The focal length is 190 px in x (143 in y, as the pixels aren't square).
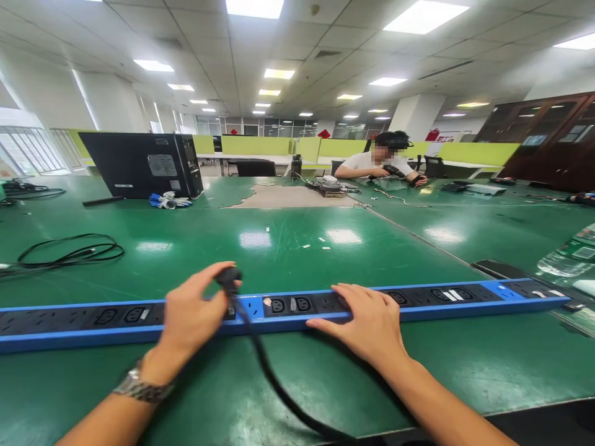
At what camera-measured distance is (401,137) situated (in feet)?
5.270

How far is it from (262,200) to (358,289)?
0.759 metres

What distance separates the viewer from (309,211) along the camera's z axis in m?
0.869

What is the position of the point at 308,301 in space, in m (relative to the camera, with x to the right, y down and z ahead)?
(0.016, 0.173, 0.325)

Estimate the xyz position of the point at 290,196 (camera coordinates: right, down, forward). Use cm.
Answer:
(-4.1, -18.8, 106.2)

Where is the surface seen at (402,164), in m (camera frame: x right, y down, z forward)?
(0.806, -0.607, 1.692)

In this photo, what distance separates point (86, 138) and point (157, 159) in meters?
0.268

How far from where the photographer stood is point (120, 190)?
2.843ft

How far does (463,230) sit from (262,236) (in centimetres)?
76.4

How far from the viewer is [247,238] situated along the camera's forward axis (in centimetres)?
58.7

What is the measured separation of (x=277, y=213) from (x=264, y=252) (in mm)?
324

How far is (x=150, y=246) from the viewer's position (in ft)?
1.613

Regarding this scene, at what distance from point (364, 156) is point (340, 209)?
3.824 feet

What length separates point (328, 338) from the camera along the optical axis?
30.6 centimetres

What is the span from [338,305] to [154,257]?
0.455 m

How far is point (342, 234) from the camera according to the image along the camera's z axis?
2.215ft

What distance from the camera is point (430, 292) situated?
389 millimetres

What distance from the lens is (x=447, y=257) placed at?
2.007 ft
